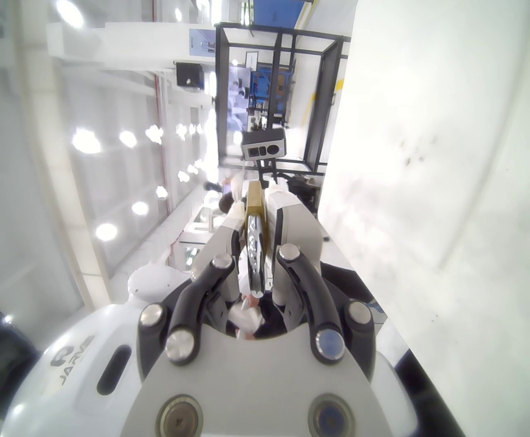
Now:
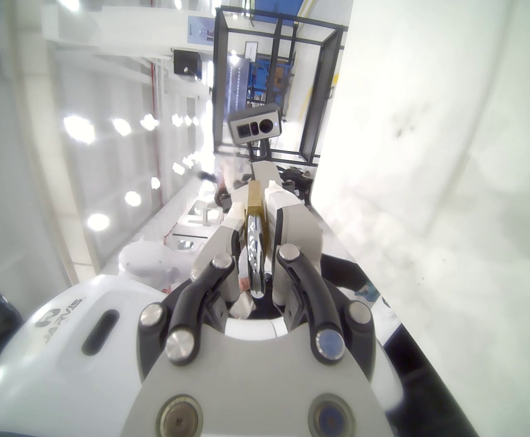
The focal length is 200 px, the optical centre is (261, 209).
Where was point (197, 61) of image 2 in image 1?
[199, 72]
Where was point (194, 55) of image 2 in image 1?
[196, 67]
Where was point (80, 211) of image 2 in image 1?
[89, 222]
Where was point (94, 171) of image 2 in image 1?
[102, 183]
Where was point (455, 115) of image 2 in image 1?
[467, 151]
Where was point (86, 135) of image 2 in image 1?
[93, 147]
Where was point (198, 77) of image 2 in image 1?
[201, 87]
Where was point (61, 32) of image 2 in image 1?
[67, 49]
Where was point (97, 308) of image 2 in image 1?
[109, 344]
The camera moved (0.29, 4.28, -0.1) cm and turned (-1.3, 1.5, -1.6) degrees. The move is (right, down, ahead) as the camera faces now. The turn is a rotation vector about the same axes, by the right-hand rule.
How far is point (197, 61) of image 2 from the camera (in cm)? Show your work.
Match in image 1: (199, 72)
Lens distortion: too large to triangulate
Depth ≈ 399.7 cm
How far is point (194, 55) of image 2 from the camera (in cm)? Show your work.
Match in image 1: (196, 67)
Lens distortion: too large to triangulate
Depth ≈ 395.1 cm
